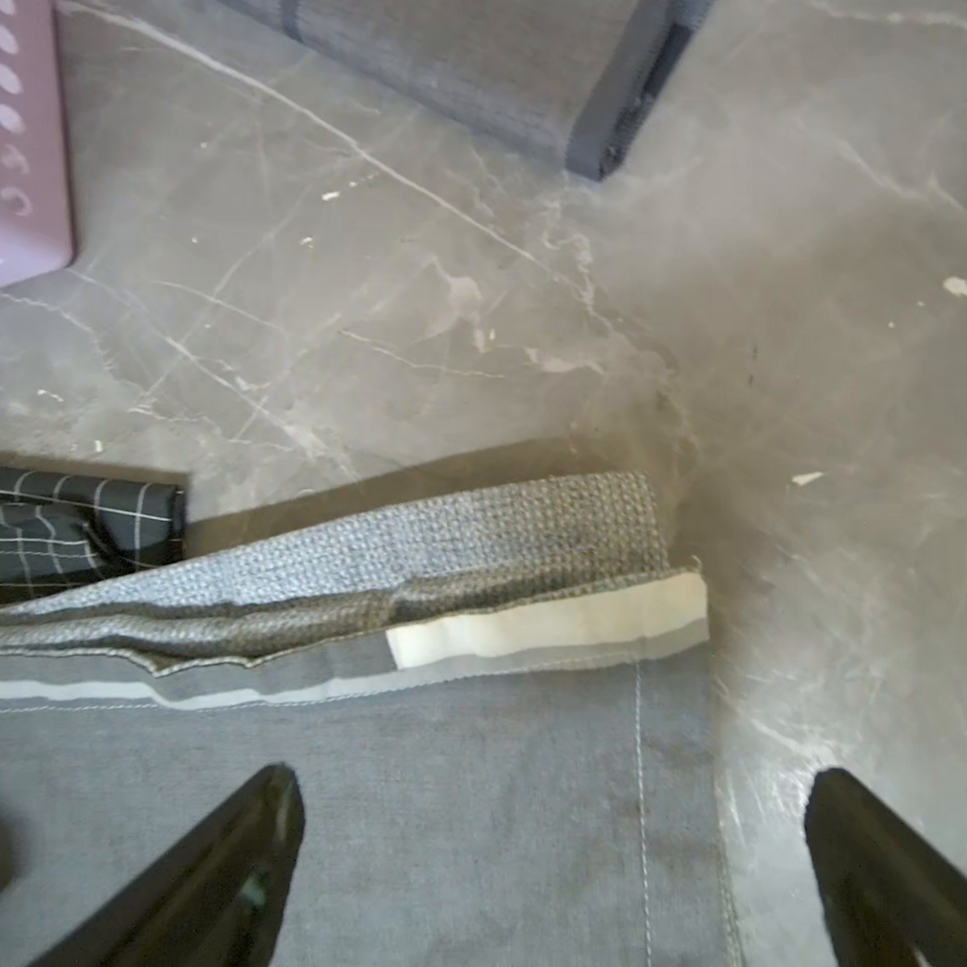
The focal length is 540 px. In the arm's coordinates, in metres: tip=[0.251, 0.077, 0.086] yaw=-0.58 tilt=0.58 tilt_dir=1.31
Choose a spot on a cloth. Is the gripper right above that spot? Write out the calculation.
Cloth: at (545, 72)
Where the gripper would land: (589, 678)
Gap right in the picture ~ -0.012 m
Gap up in the picture ~ 0.183 m
Picture right, in the arm's axes = (cos(yaw), sin(yaw)) = (cos(-0.58), sin(-0.58)) = (0.836, -0.548)
Picture up, in the arm's axes = (-sin(yaw), cos(yaw)) = (0.548, 0.836)
Move = gap right * picture right + gap up * picture up = -0.012 * (0.836, -0.548) + 0.183 * (0.548, 0.836) = (0.090, 0.160) m
Target = tip + move = (0.251, 0.077) + (0.090, 0.160) = (0.341, 0.237) m
Length of the move = sqrt(0.090**2 + 0.160**2) = 0.184 m
Lined up (within 0.02 m)? 0.184 >= 0.02, so no
